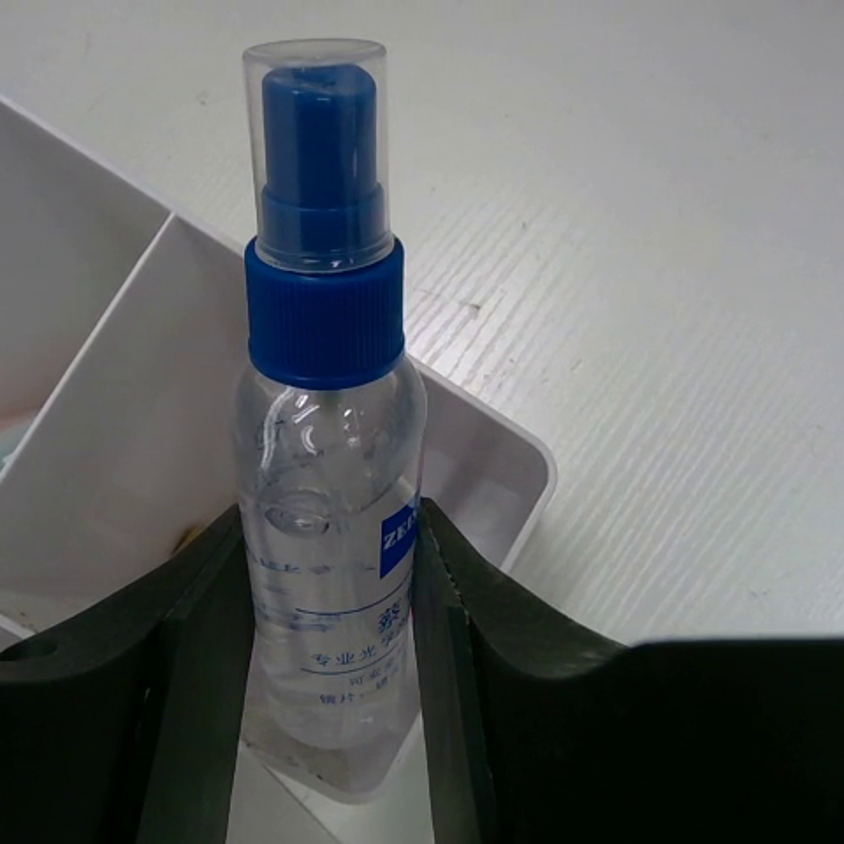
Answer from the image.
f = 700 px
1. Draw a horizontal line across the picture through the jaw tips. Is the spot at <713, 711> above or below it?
The spot at <713, 711> appears below the jaw tips in the picture.
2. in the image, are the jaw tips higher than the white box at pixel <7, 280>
No.
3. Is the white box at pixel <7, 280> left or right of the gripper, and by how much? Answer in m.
The side offset from the fingertips to the white box at pixel <7, 280> works out to 0.081m to the left.
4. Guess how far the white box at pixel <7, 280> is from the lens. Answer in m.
The camera depth at the white box at pixel <7, 280> is 0.170m.
